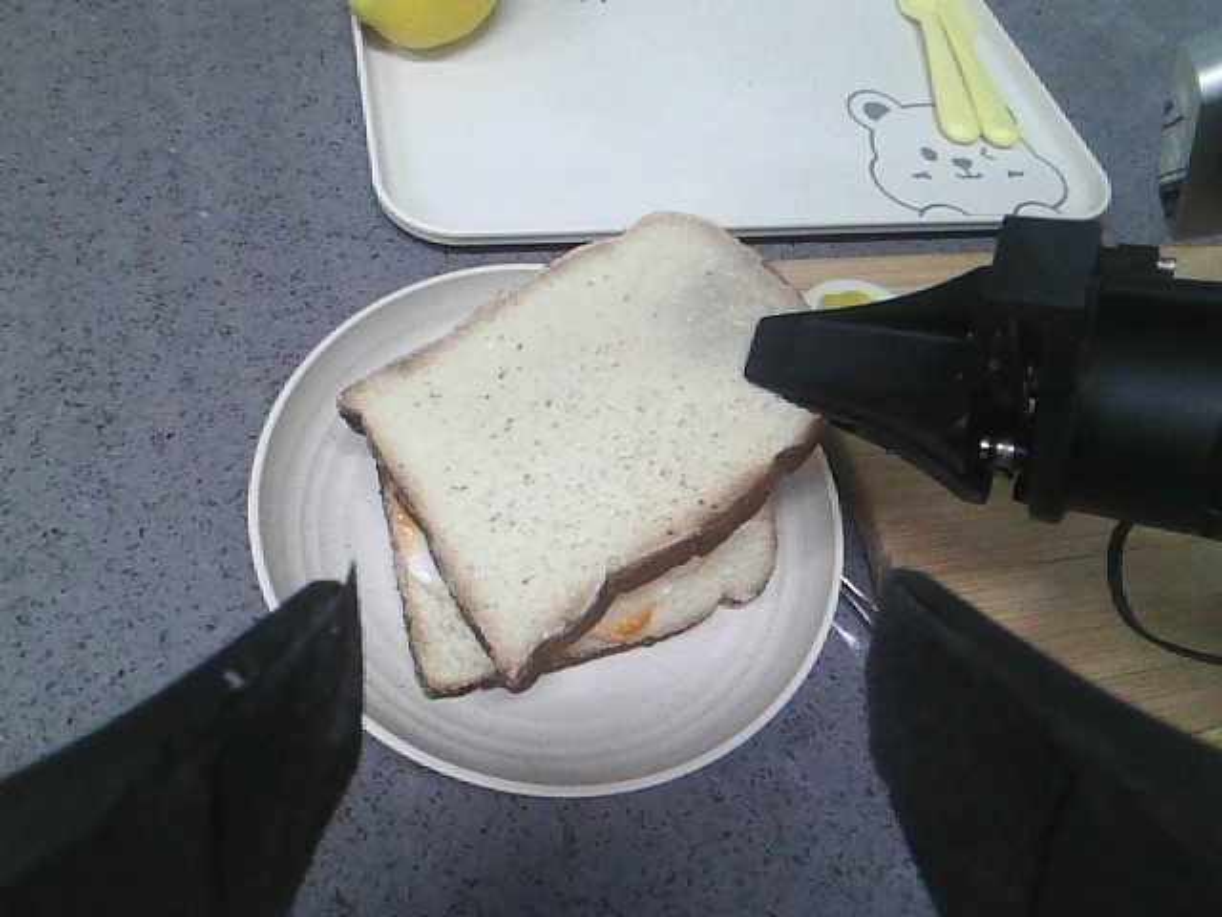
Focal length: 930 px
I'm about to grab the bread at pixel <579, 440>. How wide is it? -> 117 millimetres
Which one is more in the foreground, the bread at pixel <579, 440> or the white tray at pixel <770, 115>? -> the bread
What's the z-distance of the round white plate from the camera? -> 294 millimetres
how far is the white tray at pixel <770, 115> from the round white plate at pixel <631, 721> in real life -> 328 millimetres
